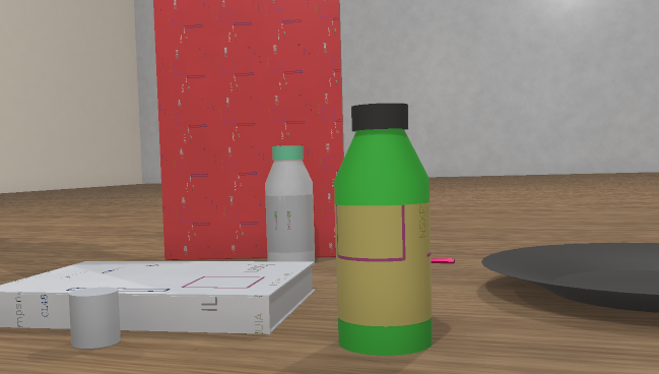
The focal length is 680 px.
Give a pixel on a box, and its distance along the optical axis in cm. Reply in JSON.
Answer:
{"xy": [243, 105], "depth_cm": 70.5}

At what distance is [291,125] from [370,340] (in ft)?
1.285

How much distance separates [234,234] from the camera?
2.331ft

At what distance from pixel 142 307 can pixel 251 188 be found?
314mm

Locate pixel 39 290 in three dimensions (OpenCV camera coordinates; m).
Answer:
(-0.187, 0.066, 0.425)

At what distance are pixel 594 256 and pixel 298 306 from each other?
27.4 centimetres

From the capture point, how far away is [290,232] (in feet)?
2.084

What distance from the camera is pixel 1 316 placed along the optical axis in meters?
0.421

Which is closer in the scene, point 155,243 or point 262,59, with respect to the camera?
point 262,59

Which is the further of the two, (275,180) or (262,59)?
(262,59)

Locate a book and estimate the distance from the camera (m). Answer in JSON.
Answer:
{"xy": [158, 295], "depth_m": 0.403}

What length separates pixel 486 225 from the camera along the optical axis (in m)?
1.004

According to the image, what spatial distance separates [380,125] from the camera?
0.348 metres

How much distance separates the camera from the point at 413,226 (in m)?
0.344

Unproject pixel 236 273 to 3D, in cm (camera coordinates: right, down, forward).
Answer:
(-6.6, 6.1, 47.1)

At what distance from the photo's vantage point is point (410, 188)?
0.343 metres

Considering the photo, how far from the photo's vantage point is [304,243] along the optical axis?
2.100 feet

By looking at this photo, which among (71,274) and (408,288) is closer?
(408,288)

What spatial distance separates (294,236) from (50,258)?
1.016ft

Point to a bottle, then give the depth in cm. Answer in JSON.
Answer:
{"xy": [289, 207], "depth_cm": 63.4}
